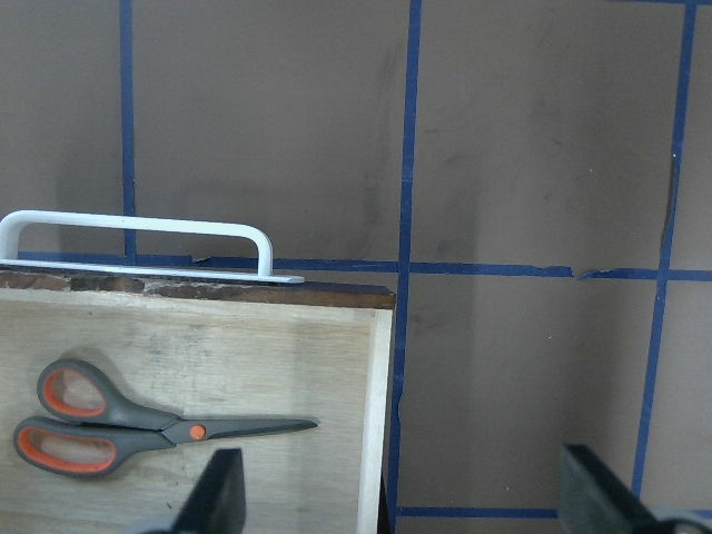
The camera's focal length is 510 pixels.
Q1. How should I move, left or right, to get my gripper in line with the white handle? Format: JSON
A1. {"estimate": "left"}

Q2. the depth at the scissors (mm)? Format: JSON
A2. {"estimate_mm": 348}

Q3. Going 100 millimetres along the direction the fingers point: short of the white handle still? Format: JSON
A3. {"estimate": true}

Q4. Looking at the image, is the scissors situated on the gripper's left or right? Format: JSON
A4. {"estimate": "left"}

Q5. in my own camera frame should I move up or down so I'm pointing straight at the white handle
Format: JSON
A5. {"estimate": "up"}

